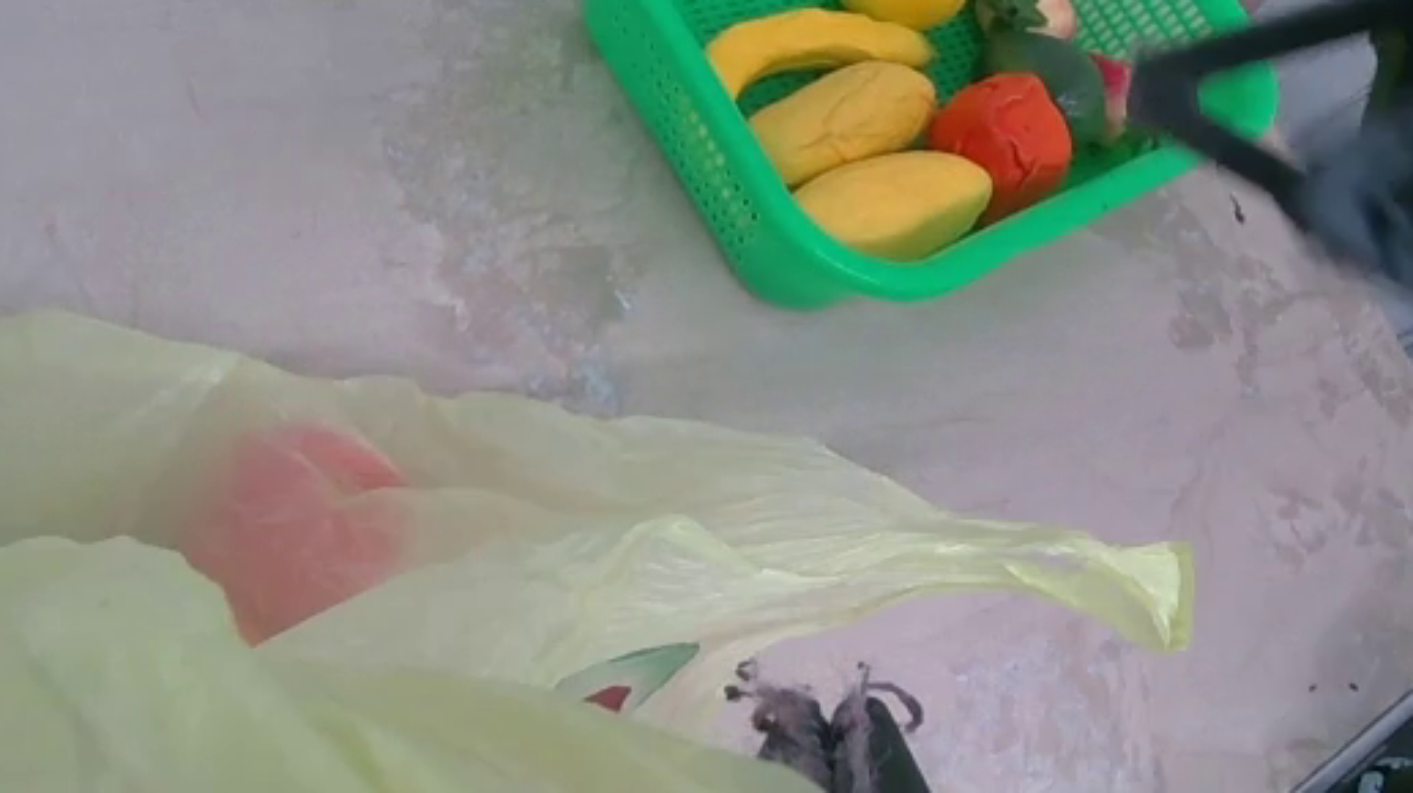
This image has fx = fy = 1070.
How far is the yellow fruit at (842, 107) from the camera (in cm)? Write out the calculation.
Actual span ≈ 4.4 cm
Edges: (831, 75), (860, 158)
Span in the image = sqrt((860 - 831)^2 + (158 - 75)^2) = 88 px
Distance = focal length * actual span / span in the image = 1070 * 4.4 / 88 = 53.5 cm
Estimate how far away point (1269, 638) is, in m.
0.573
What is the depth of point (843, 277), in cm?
41.2
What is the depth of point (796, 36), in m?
0.525
